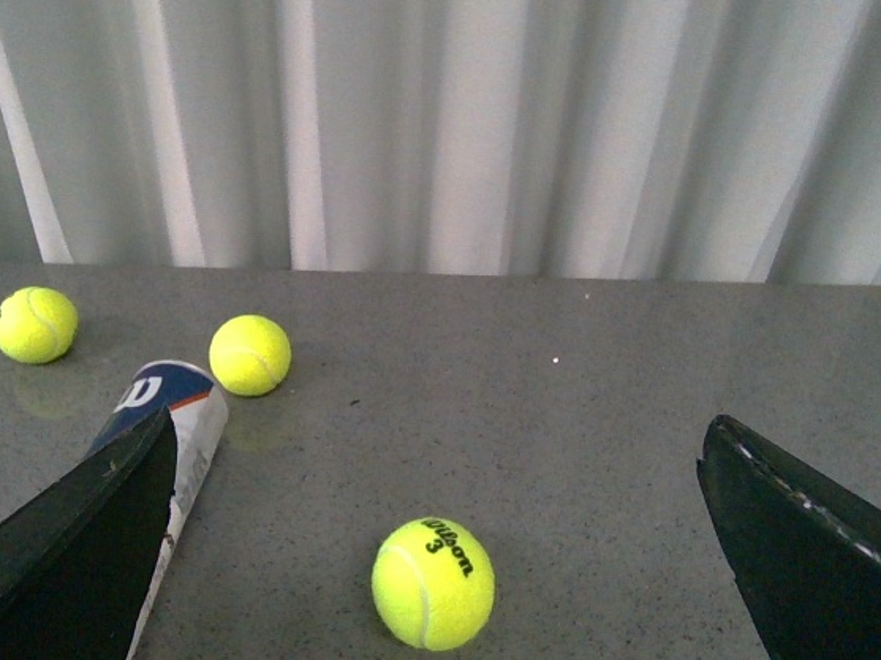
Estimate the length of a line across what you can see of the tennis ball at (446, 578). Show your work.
True size ≈ 6.5 cm
Opposite edges: (379, 612), (488, 557)
Apparent size = √((488 - 379)² + (612 - 557)²) = 122 px
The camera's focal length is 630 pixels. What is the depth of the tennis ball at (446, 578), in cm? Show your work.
Distance from the camera = focal length · true size / apparent size = 630 · 6.5 / 122 = 33.6 cm
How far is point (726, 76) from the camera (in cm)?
65.2
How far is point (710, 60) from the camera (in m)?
0.636
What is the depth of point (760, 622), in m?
0.087
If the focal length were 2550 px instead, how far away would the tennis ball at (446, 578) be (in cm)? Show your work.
Distance from the camera = focal length · true size / apparent size = 2550 · 6.5 / 122 = 135.9 cm
